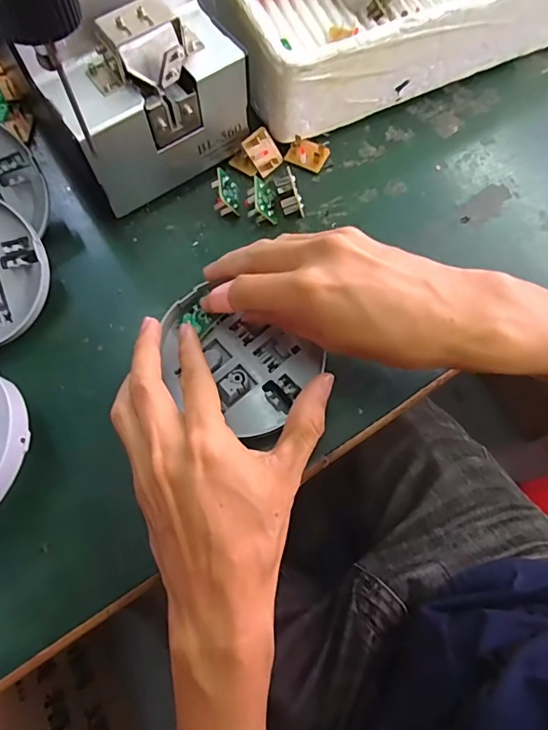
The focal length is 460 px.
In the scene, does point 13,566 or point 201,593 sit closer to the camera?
point 201,593

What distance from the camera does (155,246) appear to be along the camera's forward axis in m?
0.34

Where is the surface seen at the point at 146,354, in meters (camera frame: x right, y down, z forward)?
(-0.072, -0.006, 0.262)

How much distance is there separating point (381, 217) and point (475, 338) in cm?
15.6

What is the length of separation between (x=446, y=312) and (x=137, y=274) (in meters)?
0.21

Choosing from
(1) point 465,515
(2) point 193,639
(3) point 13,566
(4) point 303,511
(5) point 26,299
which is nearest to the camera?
(2) point 193,639

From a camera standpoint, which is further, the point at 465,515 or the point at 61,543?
the point at 465,515

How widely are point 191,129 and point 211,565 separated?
0.901 feet

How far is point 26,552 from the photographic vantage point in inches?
10.31

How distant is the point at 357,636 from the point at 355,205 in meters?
0.37

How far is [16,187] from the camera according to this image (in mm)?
321

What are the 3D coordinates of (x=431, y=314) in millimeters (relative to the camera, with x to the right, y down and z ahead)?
(78, -25, 229)

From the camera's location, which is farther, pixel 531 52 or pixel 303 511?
pixel 303 511

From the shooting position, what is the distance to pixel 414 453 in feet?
1.68

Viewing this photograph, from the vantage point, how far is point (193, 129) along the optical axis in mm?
318

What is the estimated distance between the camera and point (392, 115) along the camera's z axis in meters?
0.38

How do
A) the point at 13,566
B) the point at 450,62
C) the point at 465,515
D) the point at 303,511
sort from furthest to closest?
the point at 303,511 → the point at 465,515 → the point at 450,62 → the point at 13,566

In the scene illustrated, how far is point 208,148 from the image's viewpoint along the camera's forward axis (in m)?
0.34

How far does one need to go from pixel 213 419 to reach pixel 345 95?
0.860 feet

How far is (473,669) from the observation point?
0.34 m

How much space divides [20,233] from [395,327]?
0.809 ft

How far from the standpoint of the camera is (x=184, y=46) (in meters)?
0.29

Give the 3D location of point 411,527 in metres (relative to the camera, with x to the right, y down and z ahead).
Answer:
(0.141, 0.167, 0.474)
